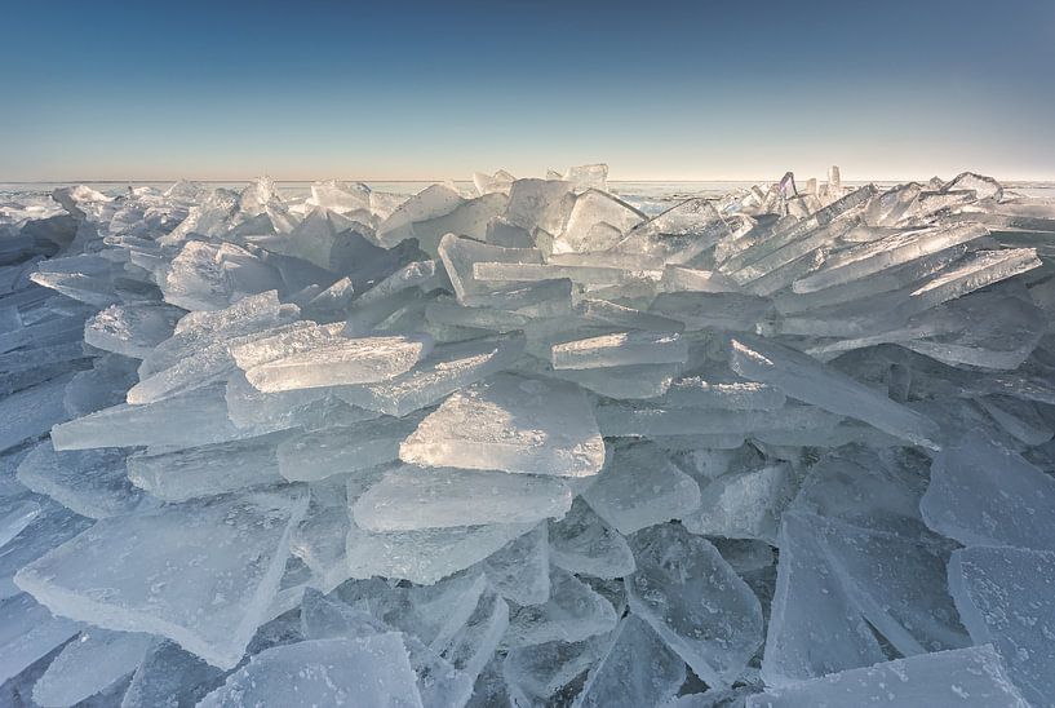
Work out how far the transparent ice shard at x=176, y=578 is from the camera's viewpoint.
around 1.48 metres

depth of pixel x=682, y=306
around 1.83 metres

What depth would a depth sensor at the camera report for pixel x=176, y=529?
around 1.62 metres

